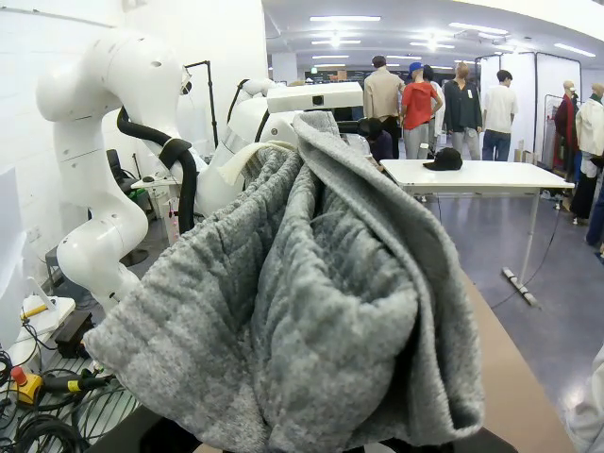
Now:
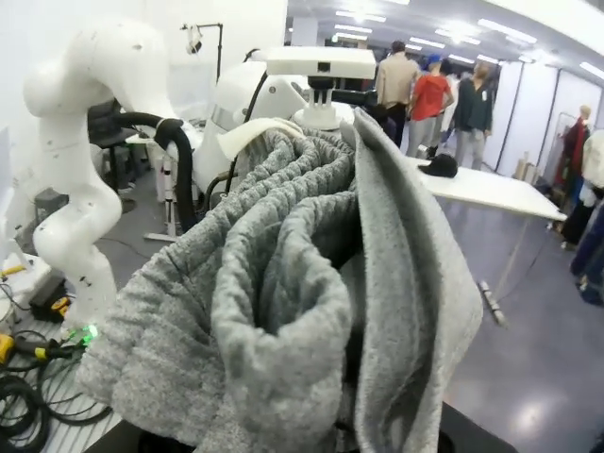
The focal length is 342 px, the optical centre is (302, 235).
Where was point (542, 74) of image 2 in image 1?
[520, 61]
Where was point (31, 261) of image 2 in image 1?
[53, 301]
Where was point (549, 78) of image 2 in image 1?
[528, 64]
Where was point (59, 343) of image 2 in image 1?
[93, 373]
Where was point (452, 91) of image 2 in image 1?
[438, 94]
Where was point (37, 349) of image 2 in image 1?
[69, 382]
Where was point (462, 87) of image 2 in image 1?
[447, 89]
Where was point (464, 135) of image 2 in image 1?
[458, 136]
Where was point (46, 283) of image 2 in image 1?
[71, 320]
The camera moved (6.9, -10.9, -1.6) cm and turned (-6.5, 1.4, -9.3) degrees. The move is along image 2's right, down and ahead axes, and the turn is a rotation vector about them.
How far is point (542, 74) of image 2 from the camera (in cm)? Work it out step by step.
Same point in image 1: (520, 61)
Lens distortion: too large to triangulate
Estimated depth ≈ 368.0 cm
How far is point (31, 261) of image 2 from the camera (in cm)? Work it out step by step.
Same point in image 1: (53, 301)
Lens distortion: too large to triangulate
Estimated depth ≈ 88.2 cm
